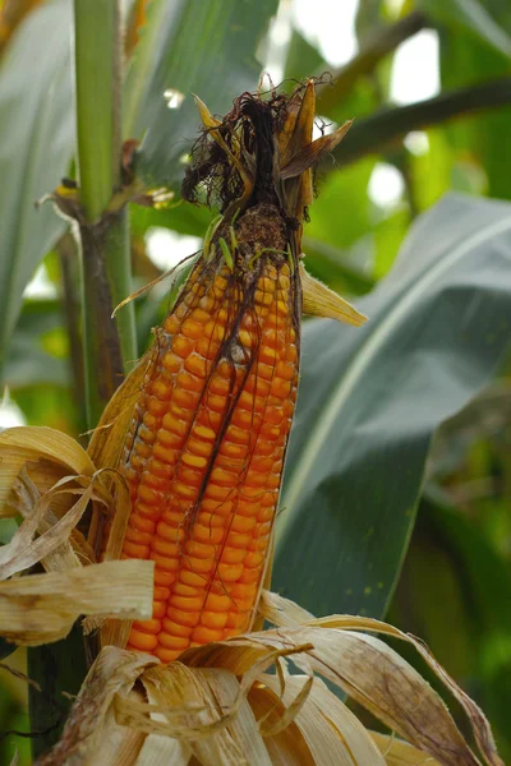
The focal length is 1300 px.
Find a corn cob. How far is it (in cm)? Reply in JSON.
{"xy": [224, 383], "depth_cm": 45.0}
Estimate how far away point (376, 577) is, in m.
0.583
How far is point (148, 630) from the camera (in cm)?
45.8
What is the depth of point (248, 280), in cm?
45.3
